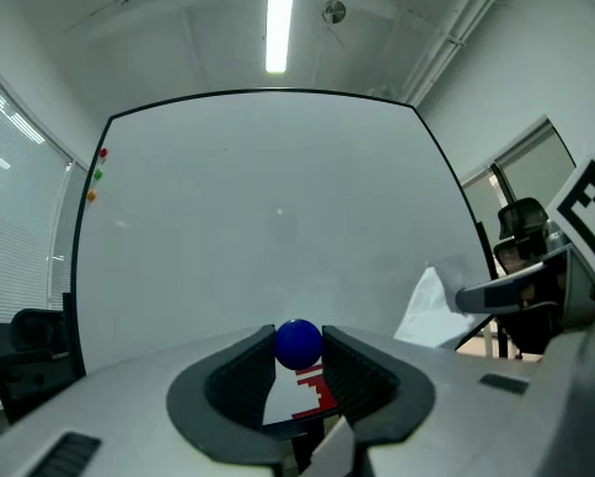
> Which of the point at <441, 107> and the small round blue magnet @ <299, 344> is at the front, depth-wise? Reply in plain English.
Of the two, the point at <441, 107> and the small round blue magnet @ <299, 344>, the one nearest the camera is the small round blue magnet @ <299, 344>.
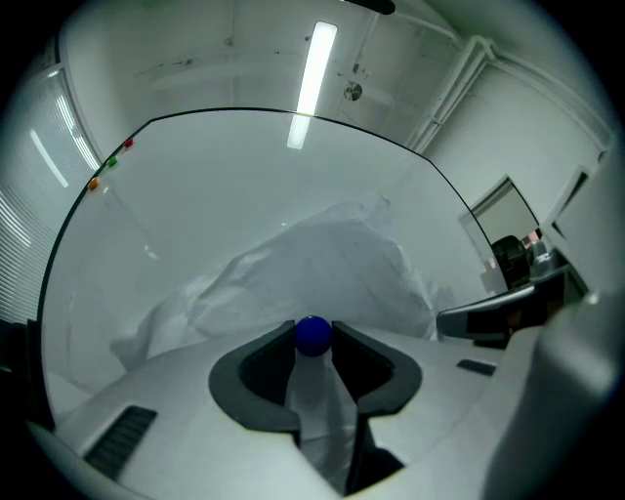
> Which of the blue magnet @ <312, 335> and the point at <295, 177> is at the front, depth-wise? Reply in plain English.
Of the two, the blue magnet @ <312, 335> and the point at <295, 177>, the one nearest the camera is the blue magnet @ <312, 335>.
